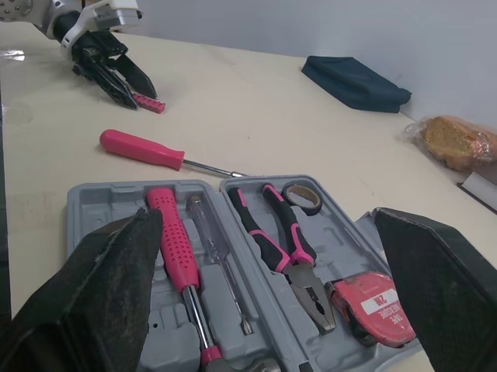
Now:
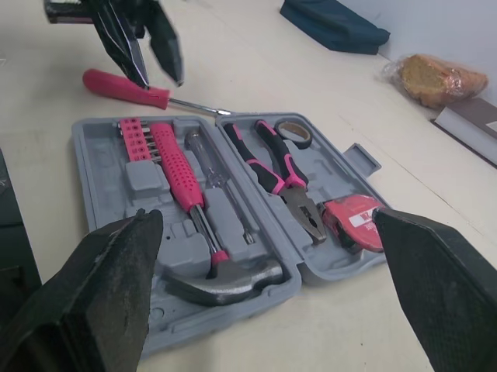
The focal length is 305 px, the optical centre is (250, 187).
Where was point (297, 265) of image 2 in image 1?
[300, 366]
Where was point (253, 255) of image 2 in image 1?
[250, 349]
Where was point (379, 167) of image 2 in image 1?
hidden
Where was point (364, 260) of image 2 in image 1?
[379, 358]
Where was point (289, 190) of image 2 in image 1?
[294, 267]
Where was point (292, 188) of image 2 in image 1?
[298, 265]
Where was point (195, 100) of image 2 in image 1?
[206, 161]
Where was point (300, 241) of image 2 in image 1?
[304, 333]
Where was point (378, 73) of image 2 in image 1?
[400, 133]
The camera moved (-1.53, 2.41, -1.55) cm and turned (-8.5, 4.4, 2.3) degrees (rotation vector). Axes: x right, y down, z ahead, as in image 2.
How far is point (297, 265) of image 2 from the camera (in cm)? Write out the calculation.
Same point in image 1: (300, 366)
Lens distortion: small
Corrected for the turn = (300, 366) rotated by (8.5, -4.4, -2.3) degrees = (279, 307)
Parallax in y = 307 - 265 = 42 px
Pixels from centre = 307 - 187 = 120 px
Depth = (focal length * move down - pixels from centre * move ahead) / parallax = (305 * 2.41 - 120 * (-1.55)) / 42 = (735.05 - (-186)) / 42 = 921.05 / 42 = 21.9 cm
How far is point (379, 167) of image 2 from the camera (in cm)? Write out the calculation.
Same point in image 1: hidden, so can't triangulate
Depth ~ 30.4 cm
